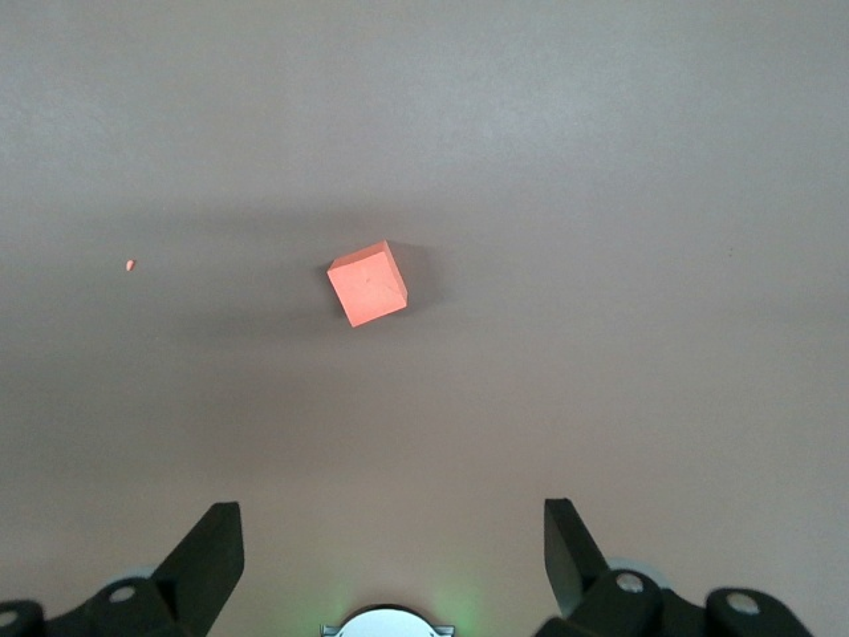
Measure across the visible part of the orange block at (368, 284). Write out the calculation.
Real span ≈ 6.6 cm
Edge pixels: (338, 296), (399, 272)
Span in pixels = √((399 − 338)² + (296 − 272)²) = 66 px
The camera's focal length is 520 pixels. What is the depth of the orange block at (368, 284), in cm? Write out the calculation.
Depth = focal length × real span / span in pixels = 520 × 6.6 / 66 = 52.0 cm
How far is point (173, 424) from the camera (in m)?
0.617
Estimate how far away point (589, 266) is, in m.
0.559
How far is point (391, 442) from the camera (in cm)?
62.6
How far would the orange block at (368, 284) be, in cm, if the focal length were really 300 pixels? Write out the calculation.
Depth = focal length × real span / span in pixels = 300 × 6.6 / 66 = 30.0 cm
